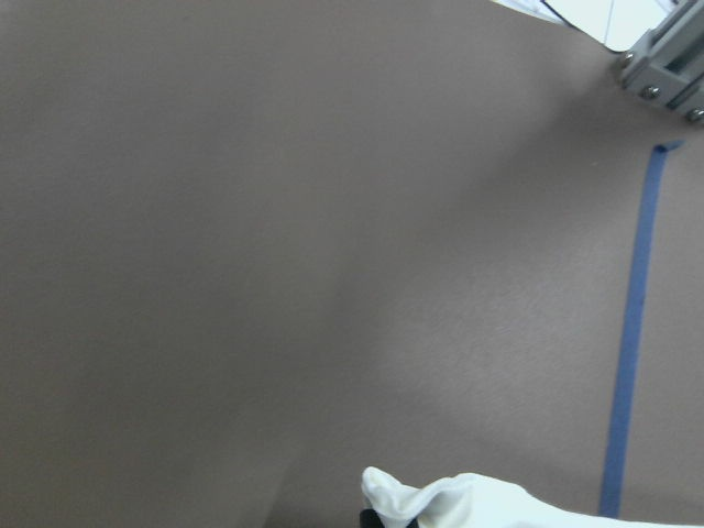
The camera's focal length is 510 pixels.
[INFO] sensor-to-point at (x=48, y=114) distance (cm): 23.5
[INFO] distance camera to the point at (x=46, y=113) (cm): 23.5
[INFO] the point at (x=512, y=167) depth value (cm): 28.6
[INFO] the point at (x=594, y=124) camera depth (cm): 31.4
